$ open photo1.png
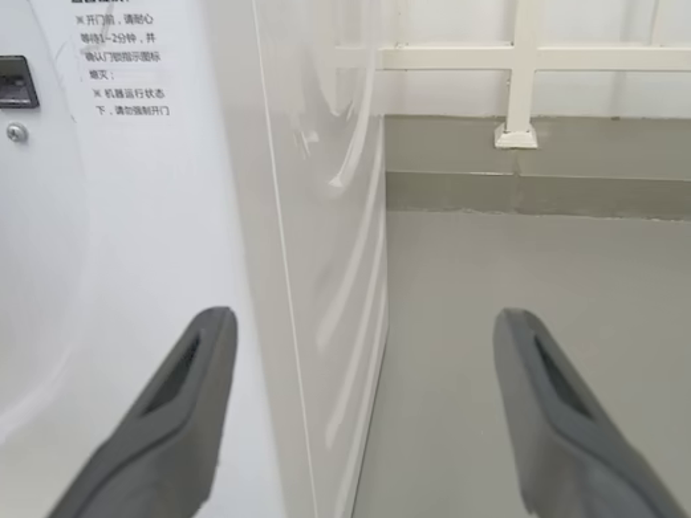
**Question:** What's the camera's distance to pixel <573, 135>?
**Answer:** 124.0 centimeters.

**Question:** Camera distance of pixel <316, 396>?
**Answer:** 42.5 centimeters.

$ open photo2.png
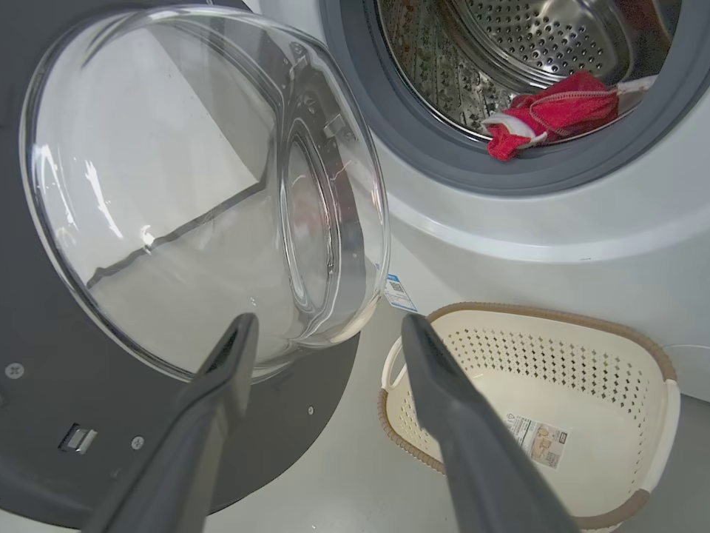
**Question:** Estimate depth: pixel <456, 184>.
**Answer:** 46.6 centimeters.

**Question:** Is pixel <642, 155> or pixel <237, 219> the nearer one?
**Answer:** Pixel <237, 219>.

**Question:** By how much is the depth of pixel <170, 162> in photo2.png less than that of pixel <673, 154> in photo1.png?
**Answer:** 92.2 centimeters.

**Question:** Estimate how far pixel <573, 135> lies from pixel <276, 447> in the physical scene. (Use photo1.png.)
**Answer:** 106.4 centimeters.

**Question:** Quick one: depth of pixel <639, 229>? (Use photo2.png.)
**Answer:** 36.5 centimeters.

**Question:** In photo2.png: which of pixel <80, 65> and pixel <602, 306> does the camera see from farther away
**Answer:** Pixel <602, 306>.

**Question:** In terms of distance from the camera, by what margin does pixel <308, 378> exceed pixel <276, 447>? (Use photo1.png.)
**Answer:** 5.4 centimeters.

